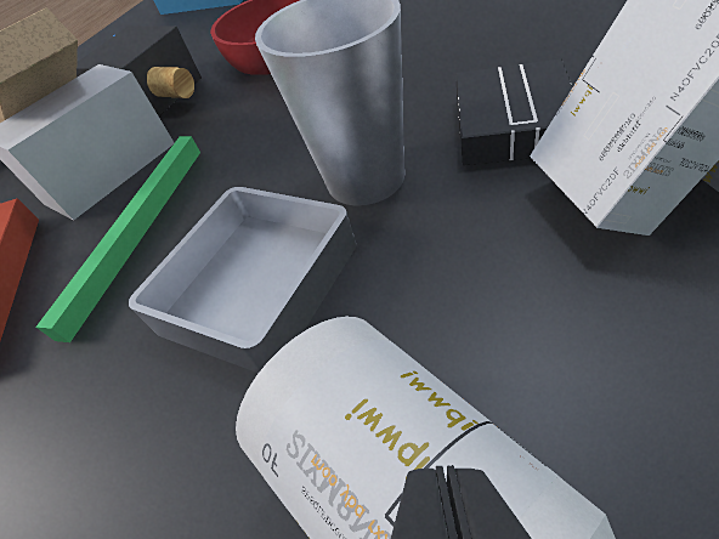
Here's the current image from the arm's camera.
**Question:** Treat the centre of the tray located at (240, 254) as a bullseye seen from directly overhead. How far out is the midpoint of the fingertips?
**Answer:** Approx. 0.168 m.

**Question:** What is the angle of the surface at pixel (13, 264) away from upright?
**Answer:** Approx. 0 degrees.

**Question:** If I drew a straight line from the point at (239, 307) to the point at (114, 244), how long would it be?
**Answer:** Approx. 0.099 m.

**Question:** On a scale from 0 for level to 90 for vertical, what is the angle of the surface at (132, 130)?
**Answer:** Approx. 90 degrees.

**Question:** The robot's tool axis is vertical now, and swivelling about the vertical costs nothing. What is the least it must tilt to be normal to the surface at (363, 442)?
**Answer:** Approx. 8 degrees.

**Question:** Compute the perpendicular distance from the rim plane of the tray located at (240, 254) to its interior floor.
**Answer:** Approx. 0.021 m.

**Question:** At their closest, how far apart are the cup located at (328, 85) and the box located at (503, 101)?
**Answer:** Approx. 0.034 m.

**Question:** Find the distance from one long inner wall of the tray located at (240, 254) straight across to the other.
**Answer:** Approx. 0.074 m.

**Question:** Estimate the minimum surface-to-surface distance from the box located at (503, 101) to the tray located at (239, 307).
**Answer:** Approx. 0.085 m.

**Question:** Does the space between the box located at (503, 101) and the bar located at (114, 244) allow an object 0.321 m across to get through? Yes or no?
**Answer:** No.

